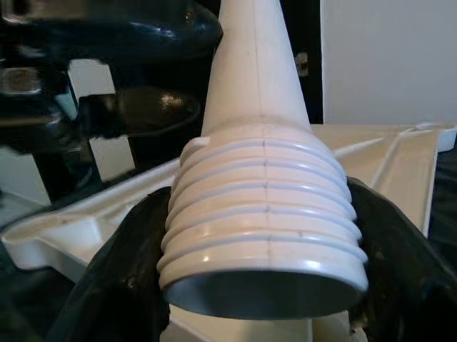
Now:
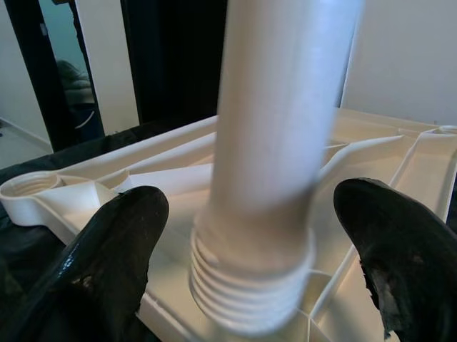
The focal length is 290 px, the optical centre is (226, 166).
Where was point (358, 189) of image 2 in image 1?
on the gripper
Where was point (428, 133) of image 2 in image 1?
[406, 132]
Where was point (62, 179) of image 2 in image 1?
[63, 219]
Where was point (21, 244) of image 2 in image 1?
[27, 285]
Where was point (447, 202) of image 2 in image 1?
[431, 185]
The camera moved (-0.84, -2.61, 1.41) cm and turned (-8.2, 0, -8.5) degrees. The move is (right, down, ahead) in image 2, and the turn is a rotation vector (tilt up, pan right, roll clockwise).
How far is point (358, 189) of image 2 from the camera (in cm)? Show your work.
Match in image 1: it moves with the camera, so can't triangulate
Depth by eye ≈ 8.4 cm
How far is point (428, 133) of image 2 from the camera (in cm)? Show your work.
Match in image 1: (406, 132)
Lens distortion: small
With the camera's turn undone = (406, 132) rotated by (8.2, 0, 8.5) degrees = (416, 117)
Parallax in y = 117 - 133 = -16 px
Pixels from centre = 117 - 166 = -49 px
Depth = (focal length * move down - pixels from centre * move ahead) / parallax = (290 * (-2.61) - (-49) * 1.41) / (-16) = (-756.9 - (-69.09)) / (-16) = -687.81 / (-16) = 43.0 cm
